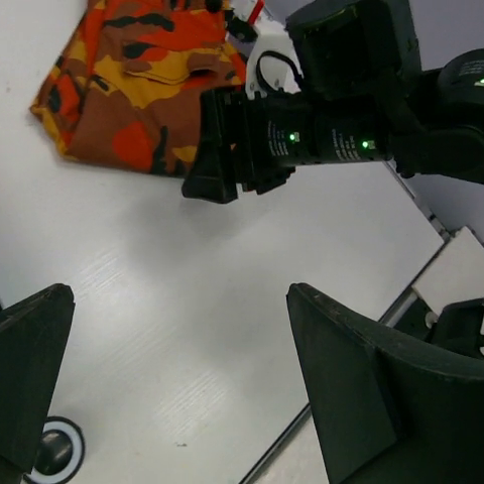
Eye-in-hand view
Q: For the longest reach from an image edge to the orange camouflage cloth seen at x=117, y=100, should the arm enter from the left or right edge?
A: right
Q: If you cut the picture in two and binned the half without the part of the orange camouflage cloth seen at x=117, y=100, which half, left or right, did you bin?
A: right
